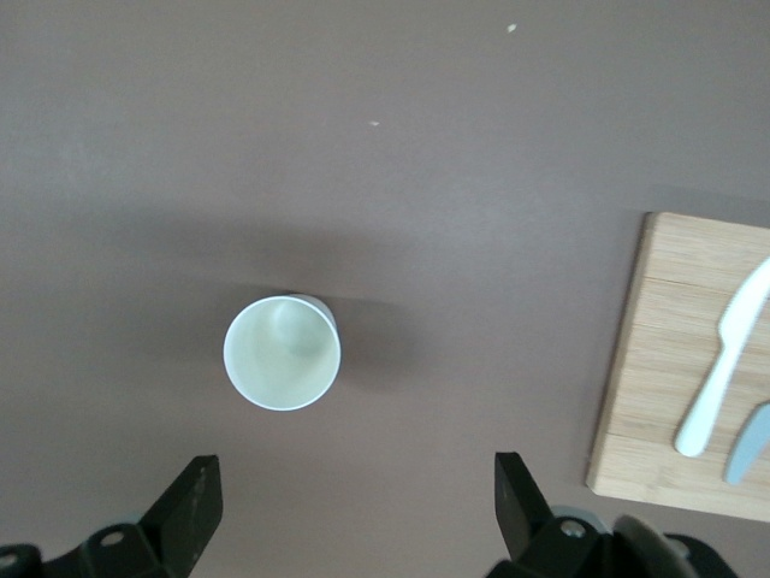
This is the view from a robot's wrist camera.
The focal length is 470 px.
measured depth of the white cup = 15.1 in
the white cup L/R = Left
